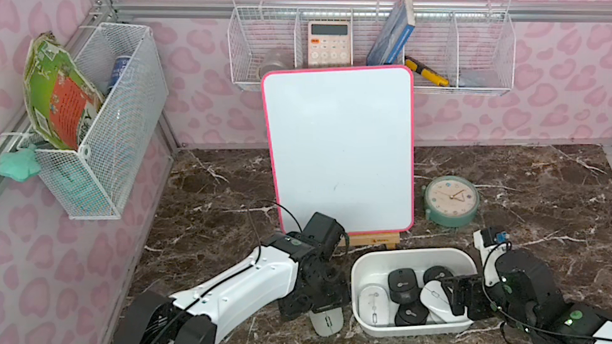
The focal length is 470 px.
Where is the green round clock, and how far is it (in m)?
(451, 201), 1.083 m
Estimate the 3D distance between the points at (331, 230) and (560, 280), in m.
0.518
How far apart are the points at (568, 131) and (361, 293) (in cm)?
71.9
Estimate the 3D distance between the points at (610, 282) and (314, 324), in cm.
61.3
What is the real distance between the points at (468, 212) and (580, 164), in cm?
35.8
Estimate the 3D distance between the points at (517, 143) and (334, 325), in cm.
68.9
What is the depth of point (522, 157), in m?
1.208
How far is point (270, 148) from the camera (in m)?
0.909
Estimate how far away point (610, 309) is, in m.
0.941
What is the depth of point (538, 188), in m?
1.141
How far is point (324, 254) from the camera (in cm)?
74.9
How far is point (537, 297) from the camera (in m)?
0.627
